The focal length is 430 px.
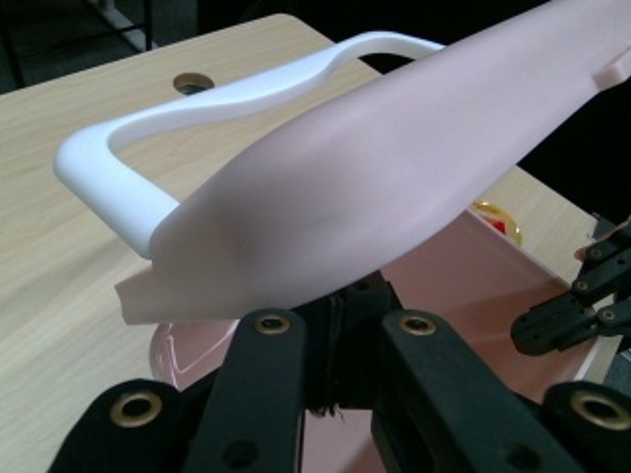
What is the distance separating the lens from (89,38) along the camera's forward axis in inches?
60.09

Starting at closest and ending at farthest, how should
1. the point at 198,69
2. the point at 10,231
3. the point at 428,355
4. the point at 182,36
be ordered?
the point at 428,355 < the point at 10,231 < the point at 198,69 < the point at 182,36

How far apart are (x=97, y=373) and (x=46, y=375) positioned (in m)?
0.033

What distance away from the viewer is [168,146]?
43.5 centimetres

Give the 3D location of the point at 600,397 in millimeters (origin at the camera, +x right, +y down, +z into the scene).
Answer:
(39, 22, 62)

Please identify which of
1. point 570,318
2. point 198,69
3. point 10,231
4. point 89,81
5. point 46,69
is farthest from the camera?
point 46,69

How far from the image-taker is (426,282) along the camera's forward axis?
0.345 m

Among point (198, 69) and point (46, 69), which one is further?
point (46, 69)

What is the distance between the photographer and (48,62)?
142.1 centimetres

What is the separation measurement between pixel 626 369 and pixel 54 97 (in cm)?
147.6

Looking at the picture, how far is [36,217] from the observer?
34.6cm

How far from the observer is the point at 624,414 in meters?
0.059

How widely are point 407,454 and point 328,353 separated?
22mm

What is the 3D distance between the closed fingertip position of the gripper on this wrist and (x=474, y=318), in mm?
250

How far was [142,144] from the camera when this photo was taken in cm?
42.8

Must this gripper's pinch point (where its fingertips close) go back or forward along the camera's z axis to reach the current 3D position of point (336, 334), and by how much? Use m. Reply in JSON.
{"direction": "back", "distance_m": 0.030}

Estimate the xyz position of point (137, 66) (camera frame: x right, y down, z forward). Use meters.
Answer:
(-0.218, -0.209, 0.506)

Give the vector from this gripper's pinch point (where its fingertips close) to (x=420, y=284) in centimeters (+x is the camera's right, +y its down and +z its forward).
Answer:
(8.3, 3.1, 23.6)

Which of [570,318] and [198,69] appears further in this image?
[198,69]

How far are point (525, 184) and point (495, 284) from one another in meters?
0.293

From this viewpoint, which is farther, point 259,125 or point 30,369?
point 259,125

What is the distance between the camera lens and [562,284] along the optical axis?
0.272 meters

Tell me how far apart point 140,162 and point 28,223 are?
11.7 cm

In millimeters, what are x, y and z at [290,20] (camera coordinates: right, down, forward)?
(-39, -337, 664)

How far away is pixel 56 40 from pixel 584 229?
5.763 feet

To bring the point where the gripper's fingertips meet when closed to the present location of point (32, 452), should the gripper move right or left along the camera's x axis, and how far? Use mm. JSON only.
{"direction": "left", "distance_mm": 175}

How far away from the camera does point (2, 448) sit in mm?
246
